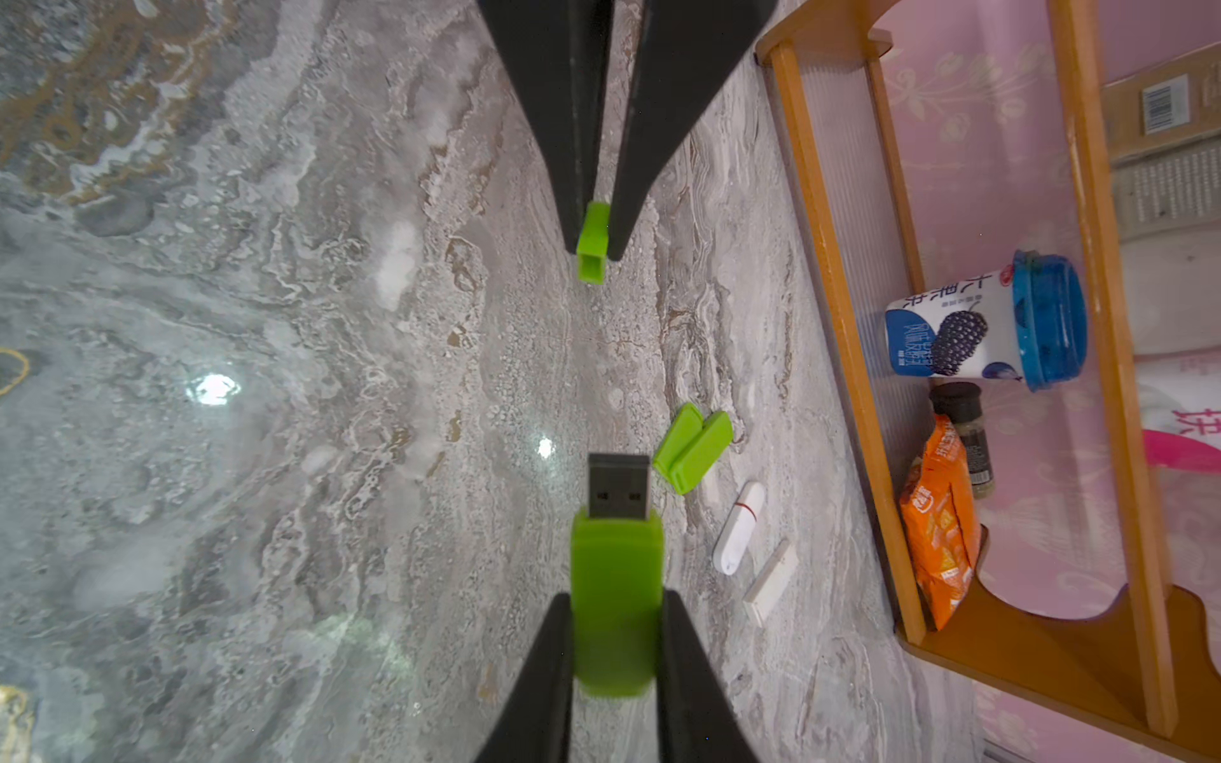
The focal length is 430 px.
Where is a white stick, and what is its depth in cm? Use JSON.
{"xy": [771, 581], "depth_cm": 27.9}
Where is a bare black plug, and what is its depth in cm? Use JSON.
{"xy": [618, 486], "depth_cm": 8.6}
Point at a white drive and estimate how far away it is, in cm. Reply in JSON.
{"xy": [739, 528], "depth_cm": 26.2}
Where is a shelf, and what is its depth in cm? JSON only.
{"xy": [833, 297], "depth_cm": 32.7}
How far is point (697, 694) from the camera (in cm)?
6.6
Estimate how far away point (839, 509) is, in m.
0.351
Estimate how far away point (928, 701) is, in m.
0.434
